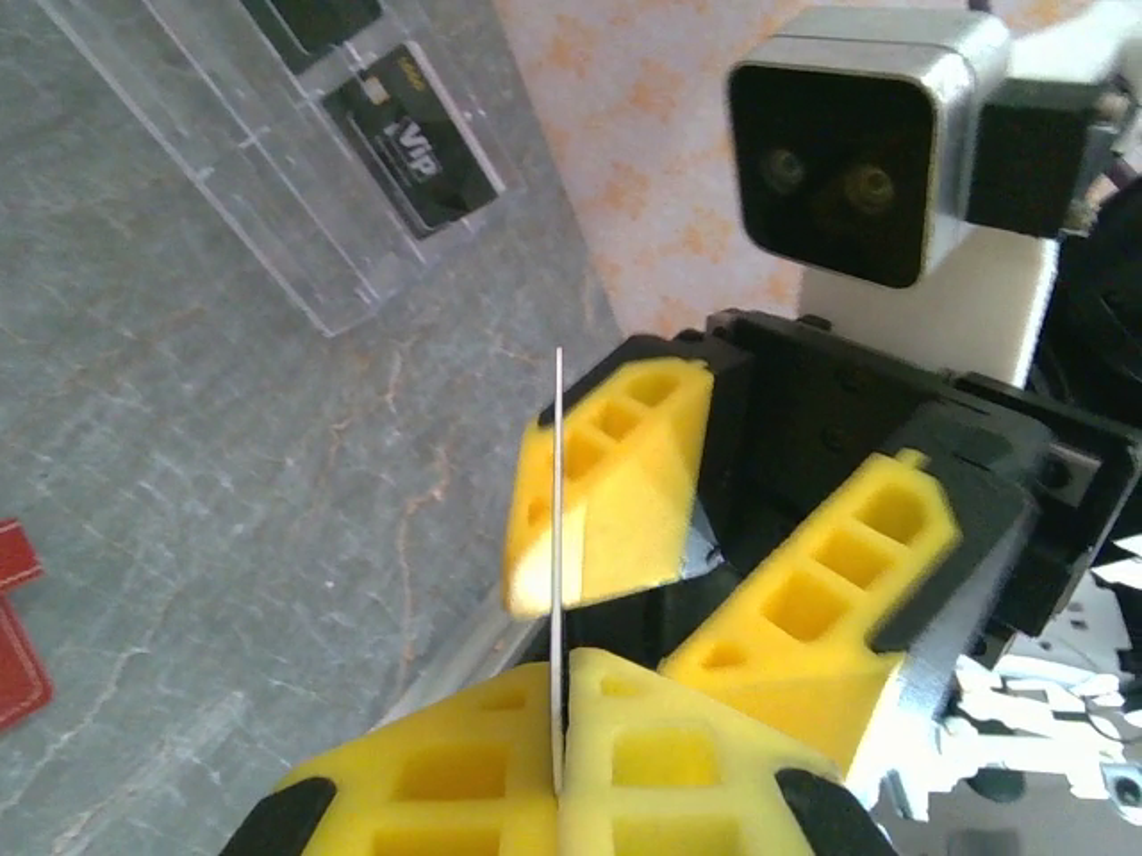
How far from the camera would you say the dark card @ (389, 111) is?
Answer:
~35.1 cm
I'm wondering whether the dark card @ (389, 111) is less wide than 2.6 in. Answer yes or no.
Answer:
Yes
